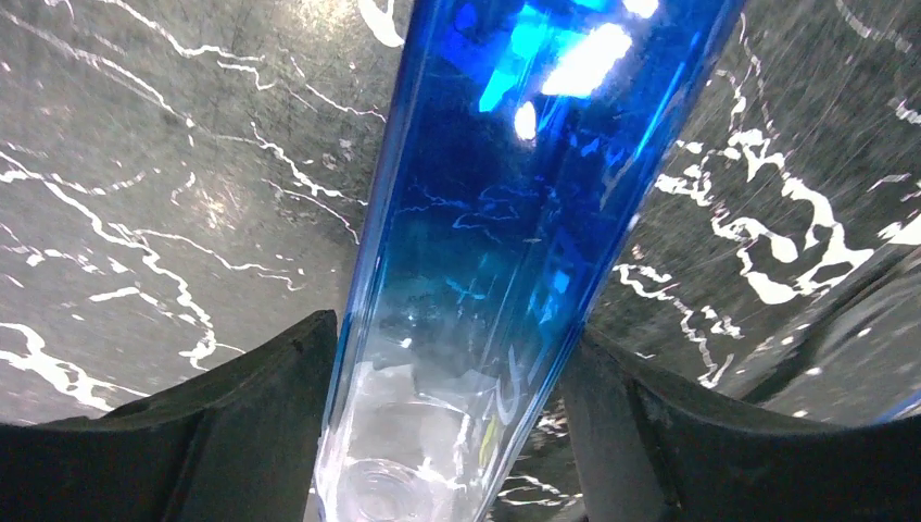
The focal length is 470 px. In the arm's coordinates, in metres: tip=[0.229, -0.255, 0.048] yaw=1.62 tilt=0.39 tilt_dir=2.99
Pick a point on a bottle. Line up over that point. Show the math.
Bottle: at (436, 410)
Going straight down, the gripper lands at: (444, 321)
Gap right in the picture ≈ -0.003 m
Gap up in the picture ≈ -0.026 m
Picture right, in the arm's axes = (cos(yaw), sin(yaw)) = (cos(1.62), sin(1.62)) = (-0.049, 0.999)
Picture up, in the arm's axes = (-sin(yaw), cos(yaw)) = (-0.999, -0.049)
Move = gap right · picture right + gap up · picture up = -0.003 · (-0.049, 0.999) + (-0.026) · (-0.999, -0.049) = (0.026, -0.002) m
Goal = tip + move = (0.229, -0.255) + (0.026, -0.002) = (0.255, -0.257) m
Distance to move = √(0.026² + (-0.002)²) = 0.026 m
Lined up to begin with (within 0.02 m)? 0.026 ≥ 0.02, so no
